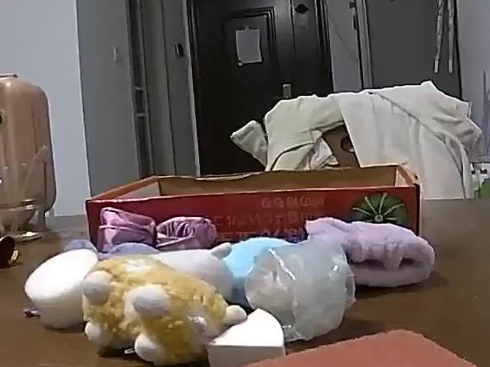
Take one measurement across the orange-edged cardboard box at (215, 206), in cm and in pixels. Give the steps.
Actual size ≈ 32.3 cm
Edge pixels: (86, 213), (420, 197)
Size in the image = √((420 - 86)² + (213 - 197)²) = 334 px
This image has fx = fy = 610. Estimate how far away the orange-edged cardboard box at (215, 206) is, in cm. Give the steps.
Distance from the camera = focal length · actual size / size in the image = 610 · 32.3 / 334 = 59.0 cm
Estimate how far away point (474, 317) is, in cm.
39.1
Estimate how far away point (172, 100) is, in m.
4.72
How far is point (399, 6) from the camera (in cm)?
303.8
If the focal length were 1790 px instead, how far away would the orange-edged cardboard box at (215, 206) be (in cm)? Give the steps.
Distance from the camera = focal length · actual size / size in the image = 1790 · 32.3 / 334 = 173.1 cm
